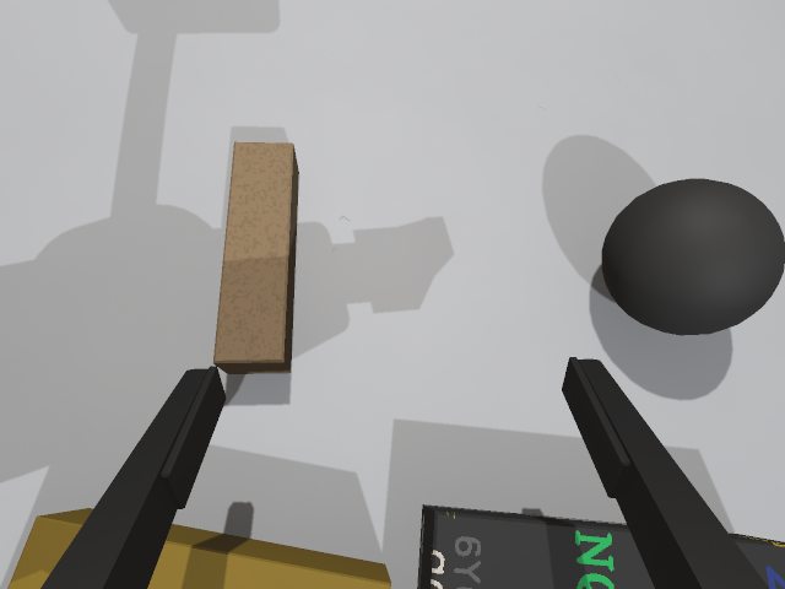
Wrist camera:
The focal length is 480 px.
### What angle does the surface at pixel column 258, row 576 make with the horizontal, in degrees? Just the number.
0

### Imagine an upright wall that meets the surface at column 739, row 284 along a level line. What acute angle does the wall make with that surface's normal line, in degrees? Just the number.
40

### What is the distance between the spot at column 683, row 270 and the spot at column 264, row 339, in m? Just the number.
0.138

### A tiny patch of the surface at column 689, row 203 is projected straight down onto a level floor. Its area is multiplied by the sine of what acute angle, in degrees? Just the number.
54

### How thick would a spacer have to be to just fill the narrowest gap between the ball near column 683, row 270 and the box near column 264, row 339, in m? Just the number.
0.117

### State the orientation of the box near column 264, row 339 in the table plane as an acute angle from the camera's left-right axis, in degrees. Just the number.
88

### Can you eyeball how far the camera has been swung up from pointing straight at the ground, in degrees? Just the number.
20

